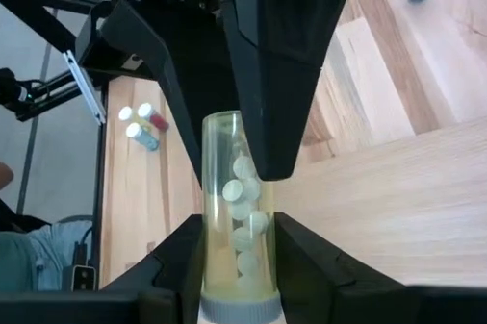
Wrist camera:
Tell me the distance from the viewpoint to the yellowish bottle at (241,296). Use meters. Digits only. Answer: 0.087
